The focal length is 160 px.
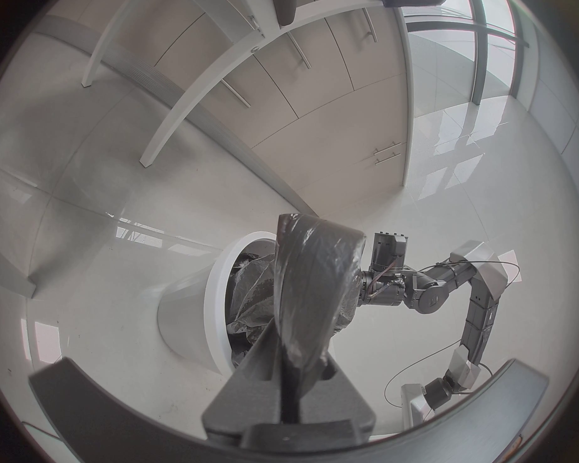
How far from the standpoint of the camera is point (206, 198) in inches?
18.70

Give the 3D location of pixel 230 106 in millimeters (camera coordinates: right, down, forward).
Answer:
(-191, -415, 436)

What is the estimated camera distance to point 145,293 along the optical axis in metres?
0.24

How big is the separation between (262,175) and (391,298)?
0.80m

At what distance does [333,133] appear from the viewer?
1.975 ft

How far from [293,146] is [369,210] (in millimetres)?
728

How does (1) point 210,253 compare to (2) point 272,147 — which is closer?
(1) point 210,253

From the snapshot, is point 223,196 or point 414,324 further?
point 414,324

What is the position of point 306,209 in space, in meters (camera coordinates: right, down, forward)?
(0.128, -0.166, 1.226)

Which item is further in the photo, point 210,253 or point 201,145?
point 201,145

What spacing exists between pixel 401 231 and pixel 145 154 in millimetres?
1274

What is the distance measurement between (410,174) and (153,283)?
4.792 ft

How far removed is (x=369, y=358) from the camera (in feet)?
2.44

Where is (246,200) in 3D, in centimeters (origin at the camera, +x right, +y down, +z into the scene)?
(-18.3, -13.0, 67.0)

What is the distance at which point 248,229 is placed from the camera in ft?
2.04

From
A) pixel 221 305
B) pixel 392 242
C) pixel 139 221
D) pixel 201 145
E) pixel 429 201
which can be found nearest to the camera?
pixel 221 305

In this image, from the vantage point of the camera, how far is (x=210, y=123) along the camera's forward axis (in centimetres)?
51.6

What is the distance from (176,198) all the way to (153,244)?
147 mm

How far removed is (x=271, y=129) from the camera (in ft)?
1.81

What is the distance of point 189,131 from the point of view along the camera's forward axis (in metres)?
0.48

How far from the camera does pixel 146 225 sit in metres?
0.29

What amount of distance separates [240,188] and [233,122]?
266 millimetres

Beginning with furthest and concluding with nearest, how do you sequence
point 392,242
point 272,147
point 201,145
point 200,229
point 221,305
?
point 272,147 > point 201,145 > point 200,229 > point 392,242 > point 221,305
